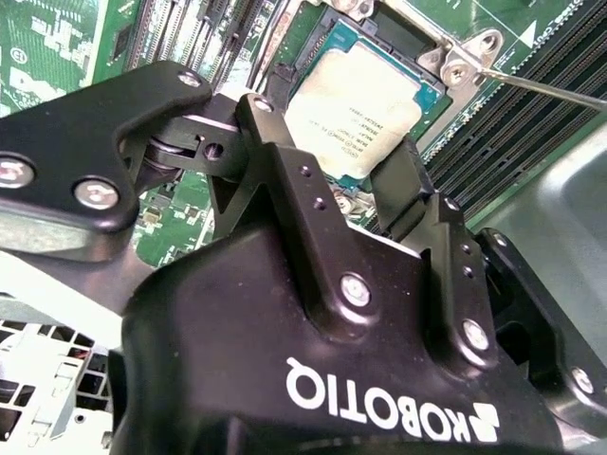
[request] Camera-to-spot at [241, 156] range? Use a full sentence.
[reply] In camera coordinates, the spot at [241, 156] has a depth of 4.1 inches.
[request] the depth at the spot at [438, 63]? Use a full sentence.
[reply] The spot at [438, 63] is at a depth of 5.1 inches.
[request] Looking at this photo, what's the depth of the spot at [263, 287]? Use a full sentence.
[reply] Relative to the camera, the spot at [263, 287] sits at a depth of 2.4 inches.
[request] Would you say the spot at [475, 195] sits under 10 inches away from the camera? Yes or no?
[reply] yes
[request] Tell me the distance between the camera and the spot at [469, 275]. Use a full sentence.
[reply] From the look of it, the spot at [469, 275] is 3.3 inches from the camera.
